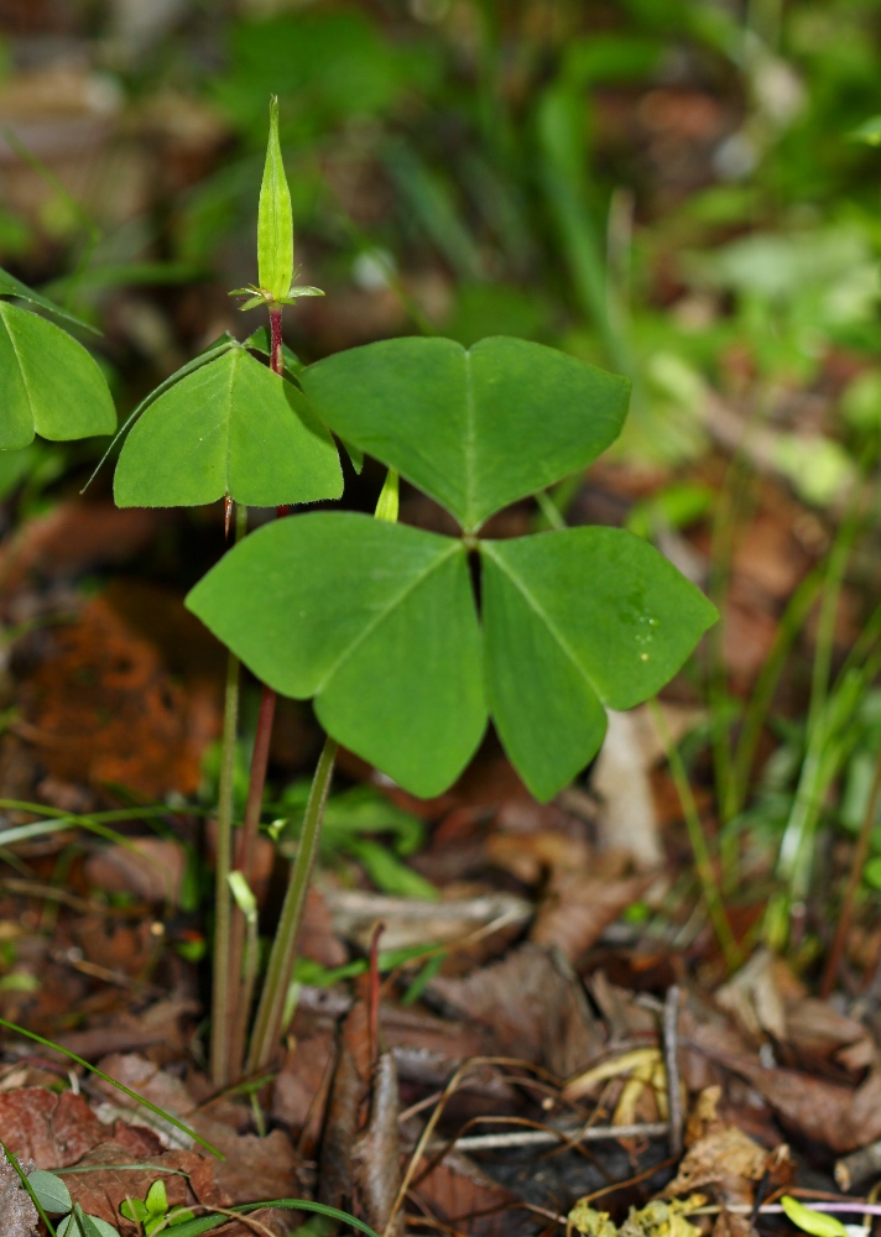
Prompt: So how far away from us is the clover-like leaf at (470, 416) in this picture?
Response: ~21.1 cm

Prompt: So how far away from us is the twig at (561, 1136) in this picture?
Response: ~24.9 cm

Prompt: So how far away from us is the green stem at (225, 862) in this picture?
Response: ~23.1 cm

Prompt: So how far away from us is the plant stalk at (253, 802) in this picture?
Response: ~23.3 cm

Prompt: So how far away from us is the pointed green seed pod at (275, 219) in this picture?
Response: ~19.6 cm

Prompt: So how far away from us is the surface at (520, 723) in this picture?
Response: ~20.3 cm

